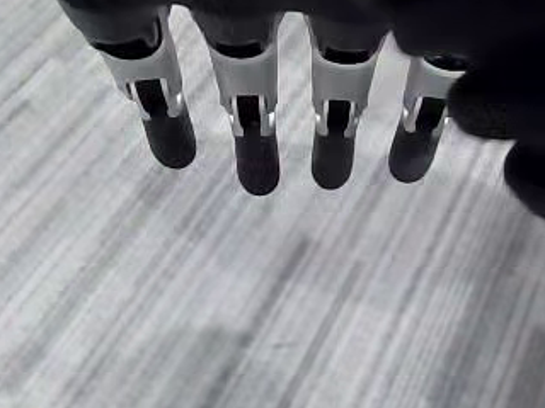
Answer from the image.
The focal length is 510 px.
The spot at (450, 315) nearer to the lens than the spot at (160, 119)? no
Figure out whether the spot at (501, 240) or the spot at (441, 46) is nearer the camera. the spot at (441, 46)
How far back from the lens is the spot at (407, 347)? 54.0 cm
How far back from the lens is the spot at (263, 89)? 15.8 cm
Roughly how far is the spot at (160, 119) from the spot at (263, 89) in the actual scene? 3.1 cm
